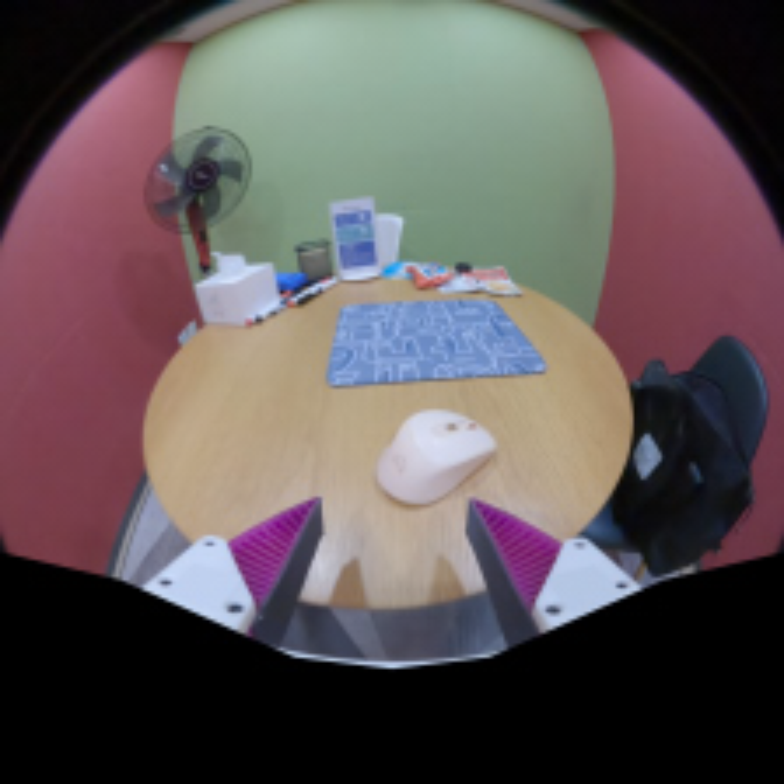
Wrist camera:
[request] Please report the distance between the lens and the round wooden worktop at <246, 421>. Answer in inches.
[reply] about 13.1 in
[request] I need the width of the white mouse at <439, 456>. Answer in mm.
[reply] about 96 mm
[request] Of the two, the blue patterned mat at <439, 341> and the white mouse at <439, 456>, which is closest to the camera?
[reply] the white mouse
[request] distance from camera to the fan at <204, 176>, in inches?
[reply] about 27.5 in
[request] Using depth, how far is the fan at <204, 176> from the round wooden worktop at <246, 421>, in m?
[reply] about 0.991 m
